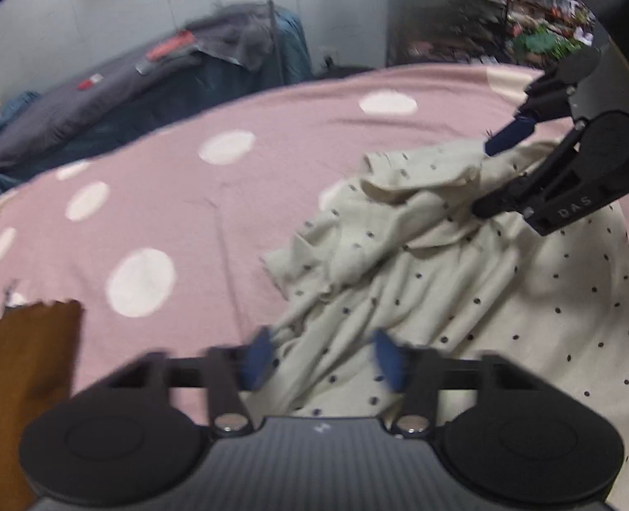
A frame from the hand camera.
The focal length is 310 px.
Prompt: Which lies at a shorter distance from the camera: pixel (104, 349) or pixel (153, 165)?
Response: pixel (104, 349)

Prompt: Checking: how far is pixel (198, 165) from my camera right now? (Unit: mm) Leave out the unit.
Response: 317

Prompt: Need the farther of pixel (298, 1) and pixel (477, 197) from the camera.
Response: pixel (298, 1)

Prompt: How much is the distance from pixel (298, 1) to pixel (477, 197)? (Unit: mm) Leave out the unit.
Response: 1345

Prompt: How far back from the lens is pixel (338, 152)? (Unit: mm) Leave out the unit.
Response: 290

